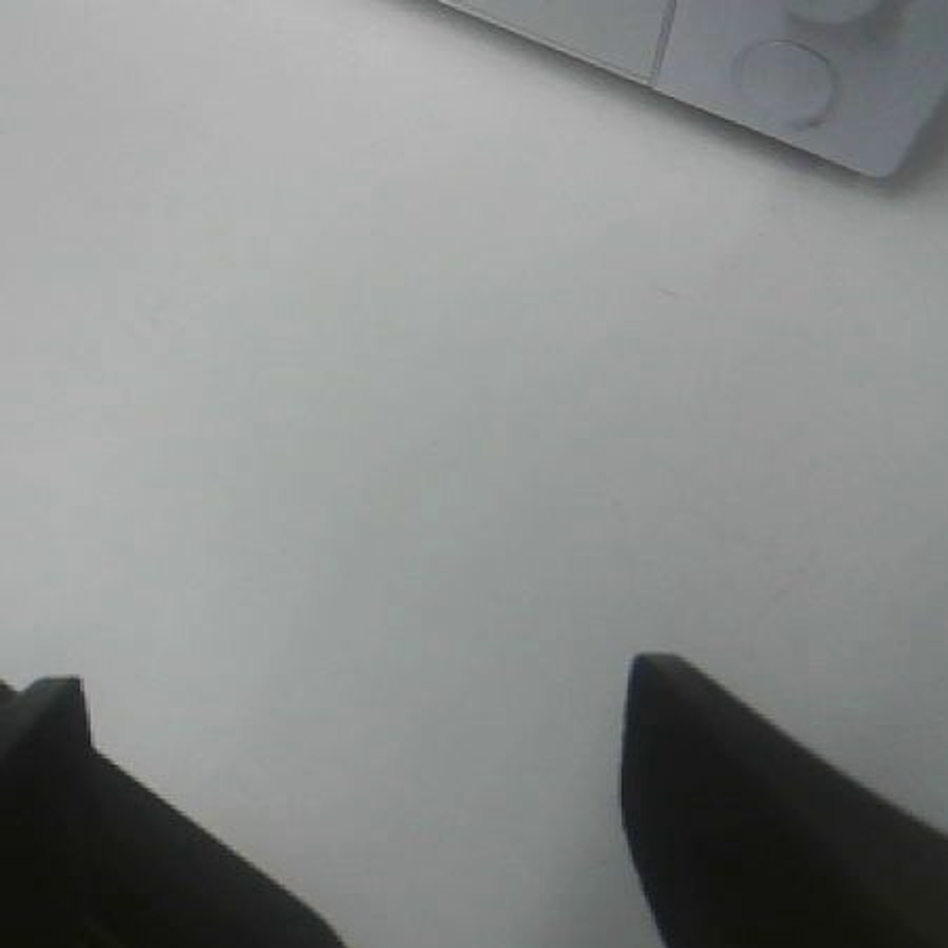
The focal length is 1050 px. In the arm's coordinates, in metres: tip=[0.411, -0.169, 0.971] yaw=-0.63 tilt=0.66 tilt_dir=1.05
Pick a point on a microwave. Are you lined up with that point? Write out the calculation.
Microwave: at (839, 79)
Going straight down, the gripper lands at: (378, 764)
Gap right in the image: about 0.154 m
Gap up in the image: about 0.216 m
Image right, in the arm's axes = (cos(yaw), sin(yaw)) = (cos(-0.63), sin(-0.63)) = (0.808, -0.589)
Image up, in the arm's axes = (-sin(yaw), cos(yaw)) = (0.589, 0.808)
Move = gap right * image right + gap up * image up = 0.154 * (0.808, -0.589) + 0.216 * (0.589, 0.808) = (0.252, 0.084) m
Goal = tip + move = (0.411, -0.169) + (0.252, 0.084) = (0.663, -0.085) m
Length of the move = sqrt(0.252^2 + 0.084^2) = 0.266 m
Lined up (within 0.02 m)? 0.266 >= 0.02, so no
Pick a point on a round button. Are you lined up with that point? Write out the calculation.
Round button: at (788, 83)
Going straight down, the gripper lands at: (378, 764)
Gap right in the image: about 0.143 m
Gap up in the image: about 0.223 m
Image right, in the arm's axes = (cos(yaw), sin(yaw)) = (cos(-0.63), sin(-0.63)) = (0.808, -0.589)
Image up, in the arm's axes = (-sin(yaw), cos(yaw)) = (0.589, 0.808)
Move = gap right * image right + gap up * image up = 0.143 * (0.808, -0.589) + 0.223 * (0.589, 0.808) = (0.247, 0.096) m
Goal = tip + move = (0.411, -0.169) + (0.247, 0.096) = (0.658, -0.073) m
Length of the move = sqrt(0.247^2 + 0.096^2) = 0.265 m
Lined up (within 0.02 m)? 0.265 >= 0.02, so no
